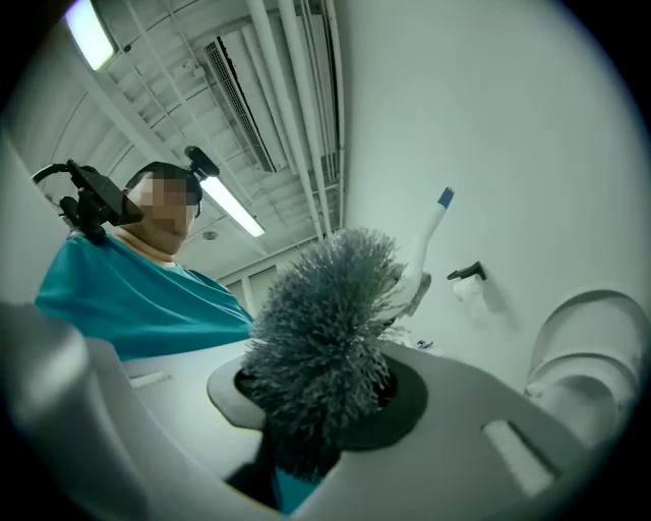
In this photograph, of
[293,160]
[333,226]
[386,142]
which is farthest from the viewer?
[333,226]

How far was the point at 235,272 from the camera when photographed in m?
3.177

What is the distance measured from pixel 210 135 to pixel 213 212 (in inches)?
34.32

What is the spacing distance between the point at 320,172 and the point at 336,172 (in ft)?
0.902

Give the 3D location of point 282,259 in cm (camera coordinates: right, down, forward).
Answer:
(-87.8, 10.5, 321.2)

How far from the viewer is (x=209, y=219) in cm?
174.2

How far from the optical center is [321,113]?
103.6cm

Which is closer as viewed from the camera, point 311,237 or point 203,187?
point 203,187

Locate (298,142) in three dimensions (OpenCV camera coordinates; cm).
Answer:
(-21.4, -97.8, 114.9)

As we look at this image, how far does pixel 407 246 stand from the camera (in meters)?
1.116

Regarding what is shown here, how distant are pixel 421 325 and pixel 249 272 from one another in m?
3.221

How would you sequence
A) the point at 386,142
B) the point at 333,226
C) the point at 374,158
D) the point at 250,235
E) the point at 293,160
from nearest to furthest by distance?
the point at 386,142, the point at 374,158, the point at 293,160, the point at 250,235, the point at 333,226

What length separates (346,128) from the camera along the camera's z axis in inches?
45.97

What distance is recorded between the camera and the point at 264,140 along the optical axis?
1.149m

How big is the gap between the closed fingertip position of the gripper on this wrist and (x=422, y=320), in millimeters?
1572

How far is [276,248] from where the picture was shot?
3214 millimetres

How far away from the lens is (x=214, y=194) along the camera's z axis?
1294 millimetres

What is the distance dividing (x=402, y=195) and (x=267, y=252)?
8.936 ft

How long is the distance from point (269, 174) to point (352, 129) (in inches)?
44.14

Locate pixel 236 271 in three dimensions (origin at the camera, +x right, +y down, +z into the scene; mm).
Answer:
(-1953, 363, 3168)

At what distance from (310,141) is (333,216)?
1.697m

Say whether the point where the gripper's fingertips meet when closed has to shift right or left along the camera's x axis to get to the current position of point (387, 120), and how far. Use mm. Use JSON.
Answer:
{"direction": "right", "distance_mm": 389}

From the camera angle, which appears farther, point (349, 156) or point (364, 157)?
point (349, 156)

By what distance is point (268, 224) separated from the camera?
2.498m

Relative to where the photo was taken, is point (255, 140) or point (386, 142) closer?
point (386, 142)

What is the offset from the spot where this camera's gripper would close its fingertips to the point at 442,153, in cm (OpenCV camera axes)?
(54.0, -50.7, 39.3)

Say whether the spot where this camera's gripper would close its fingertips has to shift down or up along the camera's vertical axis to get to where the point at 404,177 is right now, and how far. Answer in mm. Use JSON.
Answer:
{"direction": "up", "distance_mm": 539}
